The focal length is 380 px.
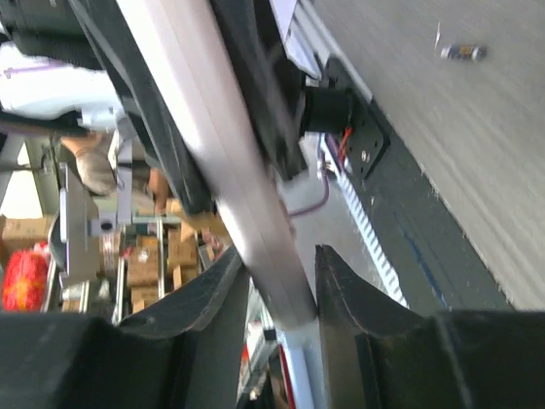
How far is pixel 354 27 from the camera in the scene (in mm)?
491

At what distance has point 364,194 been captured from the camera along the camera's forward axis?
1.511ft

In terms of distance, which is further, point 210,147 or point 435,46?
point 435,46

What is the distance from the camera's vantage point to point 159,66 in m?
0.082

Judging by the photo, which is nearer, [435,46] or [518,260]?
[518,260]

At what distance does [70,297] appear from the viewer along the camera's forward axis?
9.460 feet

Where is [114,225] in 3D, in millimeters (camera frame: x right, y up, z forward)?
(-325, -43, 799)

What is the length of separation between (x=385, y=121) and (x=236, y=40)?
1.182 feet

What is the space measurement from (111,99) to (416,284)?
13.27 inches

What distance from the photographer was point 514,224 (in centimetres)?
27.1

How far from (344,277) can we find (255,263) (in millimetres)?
26

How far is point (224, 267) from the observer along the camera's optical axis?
10.8 cm

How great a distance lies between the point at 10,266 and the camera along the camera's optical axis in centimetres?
278.0

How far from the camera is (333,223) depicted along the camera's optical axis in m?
0.541

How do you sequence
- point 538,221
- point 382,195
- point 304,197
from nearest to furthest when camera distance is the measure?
point 538,221 → point 382,195 → point 304,197

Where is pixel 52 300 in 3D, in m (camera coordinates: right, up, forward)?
(-1.582, -0.688, 2.797)

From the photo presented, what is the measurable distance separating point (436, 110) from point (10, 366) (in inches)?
14.78

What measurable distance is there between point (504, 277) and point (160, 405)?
0.972 feet

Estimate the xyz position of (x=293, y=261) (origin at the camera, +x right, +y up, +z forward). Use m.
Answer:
(0.006, -0.017, 0.113)

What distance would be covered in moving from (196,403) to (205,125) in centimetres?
5.6

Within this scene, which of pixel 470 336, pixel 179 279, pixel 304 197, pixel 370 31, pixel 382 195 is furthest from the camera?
pixel 179 279

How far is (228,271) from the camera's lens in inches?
4.16

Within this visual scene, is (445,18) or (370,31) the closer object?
(445,18)
